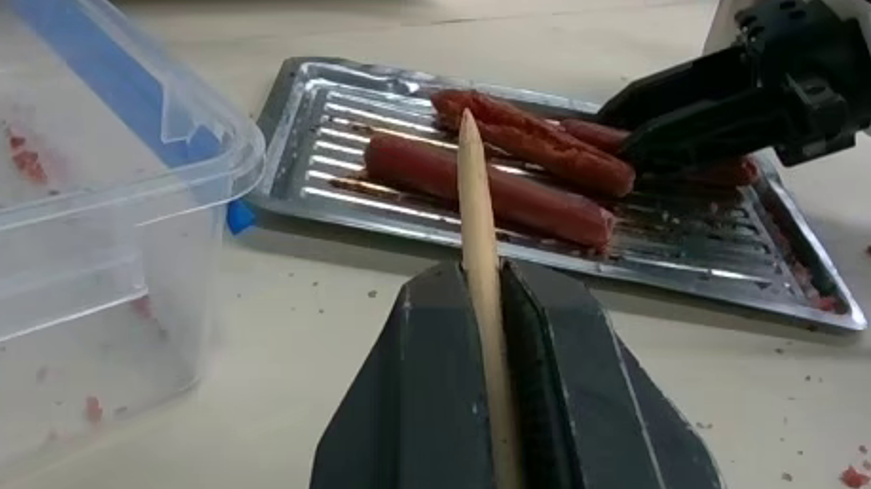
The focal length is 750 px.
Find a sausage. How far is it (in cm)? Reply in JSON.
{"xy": [513, 129], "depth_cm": 31.9}
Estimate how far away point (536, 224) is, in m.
0.272
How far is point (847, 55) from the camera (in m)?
0.285
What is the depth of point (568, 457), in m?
0.063
